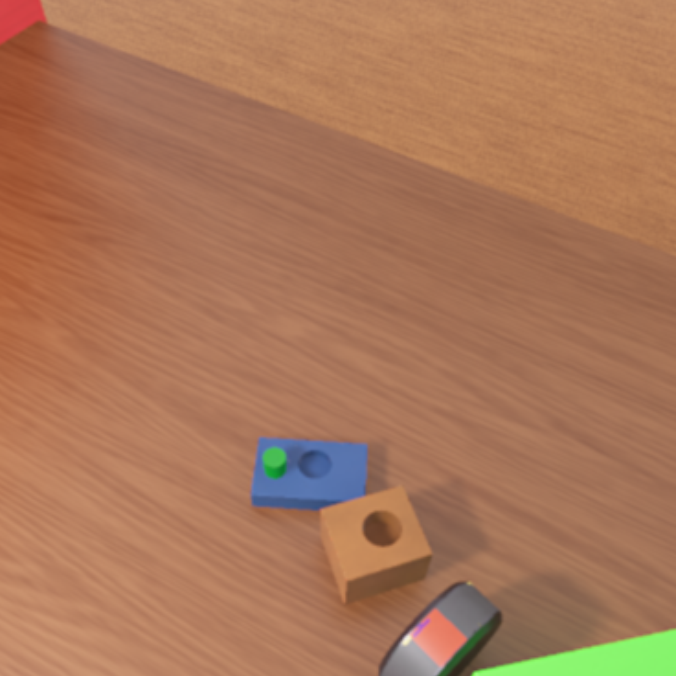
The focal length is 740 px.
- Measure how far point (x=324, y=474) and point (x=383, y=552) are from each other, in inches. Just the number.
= 3.8
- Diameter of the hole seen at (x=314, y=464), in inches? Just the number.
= 1.0
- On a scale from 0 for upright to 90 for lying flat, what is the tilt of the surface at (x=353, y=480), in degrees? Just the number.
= 90
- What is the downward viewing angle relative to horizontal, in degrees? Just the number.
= 50
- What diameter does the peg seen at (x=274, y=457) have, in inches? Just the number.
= 0.7
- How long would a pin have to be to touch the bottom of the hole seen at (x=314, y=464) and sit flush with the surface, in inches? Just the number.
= 0.3
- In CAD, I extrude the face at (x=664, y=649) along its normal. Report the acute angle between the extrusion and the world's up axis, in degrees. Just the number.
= 0
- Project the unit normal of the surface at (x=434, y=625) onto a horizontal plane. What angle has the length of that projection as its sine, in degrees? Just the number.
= 10
